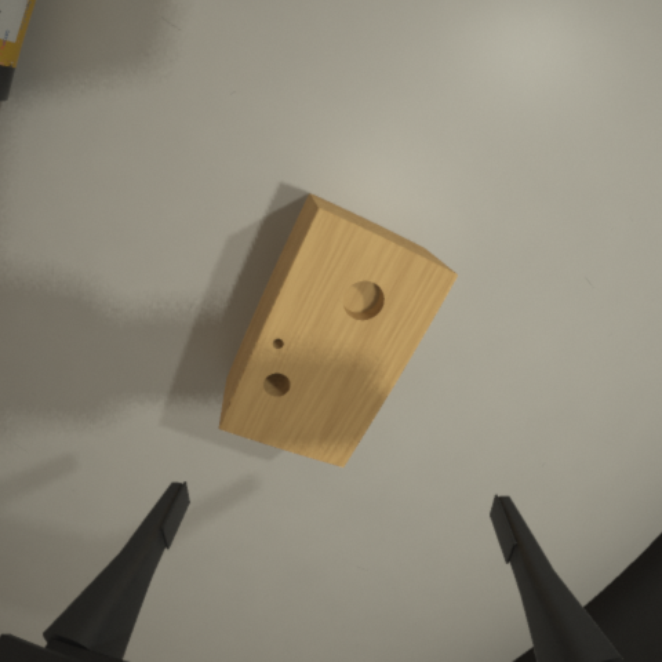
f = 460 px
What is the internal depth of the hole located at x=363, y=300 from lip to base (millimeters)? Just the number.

8

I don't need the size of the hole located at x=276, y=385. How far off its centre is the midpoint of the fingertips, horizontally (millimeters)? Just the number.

25

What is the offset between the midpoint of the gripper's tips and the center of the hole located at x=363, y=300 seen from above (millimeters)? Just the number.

54

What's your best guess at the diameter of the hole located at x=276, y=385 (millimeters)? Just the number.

11

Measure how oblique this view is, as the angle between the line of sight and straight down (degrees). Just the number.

25

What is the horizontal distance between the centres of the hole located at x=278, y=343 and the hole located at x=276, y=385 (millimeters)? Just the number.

19

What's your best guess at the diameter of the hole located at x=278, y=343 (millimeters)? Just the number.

5

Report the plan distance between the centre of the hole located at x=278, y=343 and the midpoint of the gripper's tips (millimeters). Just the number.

39

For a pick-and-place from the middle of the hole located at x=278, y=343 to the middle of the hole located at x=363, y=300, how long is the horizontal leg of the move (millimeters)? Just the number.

38

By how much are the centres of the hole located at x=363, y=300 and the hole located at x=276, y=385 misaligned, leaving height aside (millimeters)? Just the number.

50

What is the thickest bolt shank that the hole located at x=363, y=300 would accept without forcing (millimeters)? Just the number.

16

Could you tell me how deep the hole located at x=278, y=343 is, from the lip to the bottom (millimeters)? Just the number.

8

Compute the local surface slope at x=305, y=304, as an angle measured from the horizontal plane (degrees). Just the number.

0

